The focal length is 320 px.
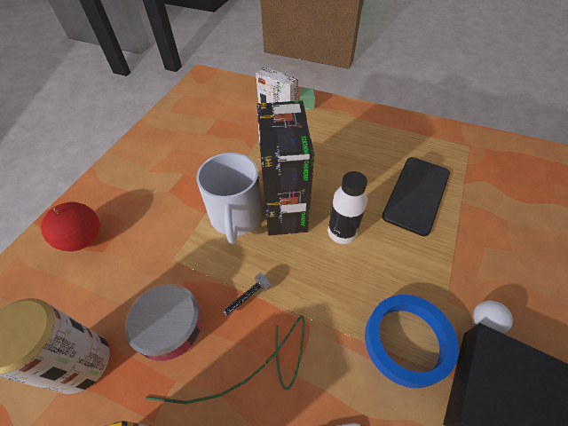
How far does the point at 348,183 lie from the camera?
1.284 ft

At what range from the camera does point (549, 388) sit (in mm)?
324

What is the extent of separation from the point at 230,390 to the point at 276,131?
0.978 feet

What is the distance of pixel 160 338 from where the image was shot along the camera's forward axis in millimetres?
365

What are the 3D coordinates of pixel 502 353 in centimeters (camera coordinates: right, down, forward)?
(23.2, 14.9, 34.4)

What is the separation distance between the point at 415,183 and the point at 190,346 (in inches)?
16.26

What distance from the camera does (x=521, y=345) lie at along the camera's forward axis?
348 mm

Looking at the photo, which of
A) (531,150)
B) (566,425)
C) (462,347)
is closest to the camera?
(566,425)

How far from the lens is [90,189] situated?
0.544 meters

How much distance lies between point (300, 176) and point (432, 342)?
0.839ft

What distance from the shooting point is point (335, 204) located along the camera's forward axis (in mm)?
419

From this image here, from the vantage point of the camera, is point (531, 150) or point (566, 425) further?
point (531, 150)

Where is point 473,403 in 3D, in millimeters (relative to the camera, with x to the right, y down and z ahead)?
(185, 186, 317)

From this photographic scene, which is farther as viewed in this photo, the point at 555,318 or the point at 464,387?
the point at 555,318

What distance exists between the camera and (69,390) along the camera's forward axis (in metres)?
0.349

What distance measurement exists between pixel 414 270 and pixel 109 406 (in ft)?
1.329

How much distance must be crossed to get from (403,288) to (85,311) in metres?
0.417

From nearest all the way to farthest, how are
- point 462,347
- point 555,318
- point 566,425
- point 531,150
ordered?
point 566,425
point 462,347
point 555,318
point 531,150

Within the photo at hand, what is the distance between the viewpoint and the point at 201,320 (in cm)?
40.2

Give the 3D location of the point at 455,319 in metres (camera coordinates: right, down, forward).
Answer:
(0.216, 0.134, 0.409)

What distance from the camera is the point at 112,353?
389 mm

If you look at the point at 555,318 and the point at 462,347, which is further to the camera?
the point at 555,318

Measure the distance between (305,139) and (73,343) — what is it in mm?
318
